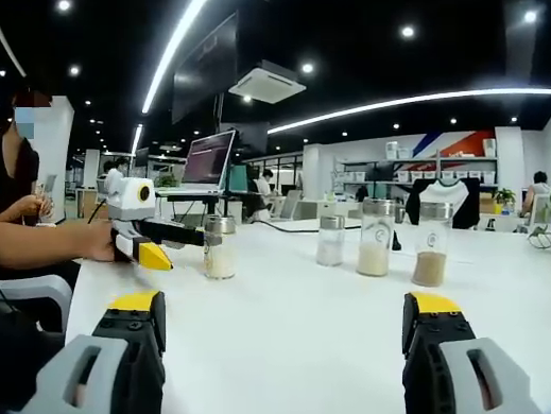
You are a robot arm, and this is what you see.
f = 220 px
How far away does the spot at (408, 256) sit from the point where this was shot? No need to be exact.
Approximately 0.41 meters.
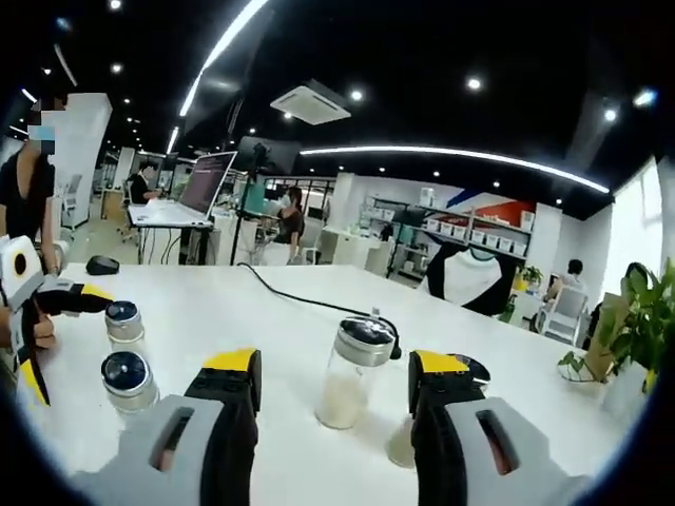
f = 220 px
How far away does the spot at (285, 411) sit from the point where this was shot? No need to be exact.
Approximately 0.19 meters.
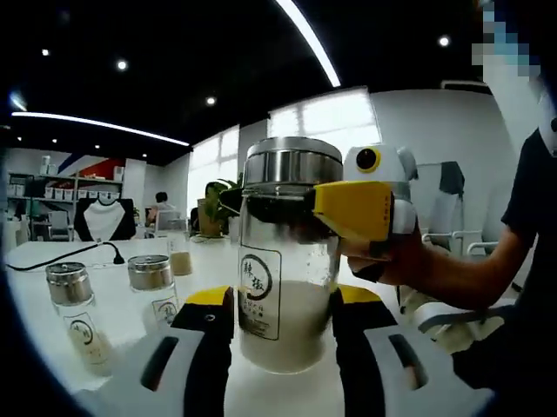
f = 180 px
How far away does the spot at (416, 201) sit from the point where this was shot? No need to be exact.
Approximately 1.61 meters.
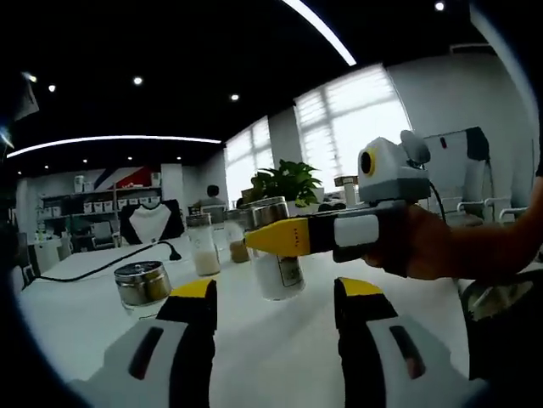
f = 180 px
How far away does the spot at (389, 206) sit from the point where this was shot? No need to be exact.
Approximately 0.11 meters.
